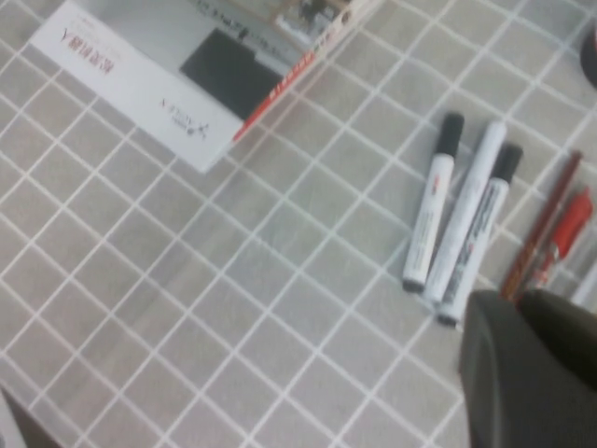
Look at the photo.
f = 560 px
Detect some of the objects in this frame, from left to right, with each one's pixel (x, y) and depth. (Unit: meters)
white cardboard box: [195, 76]; 0.474 m
white marker: [418, 262]; 0.413 m
white marker: [452, 307]; 0.398 m
white marker: [463, 215]; 0.415 m
brown wooden stick: [517, 272]; 0.407 m
red pen: [579, 211]; 0.408 m

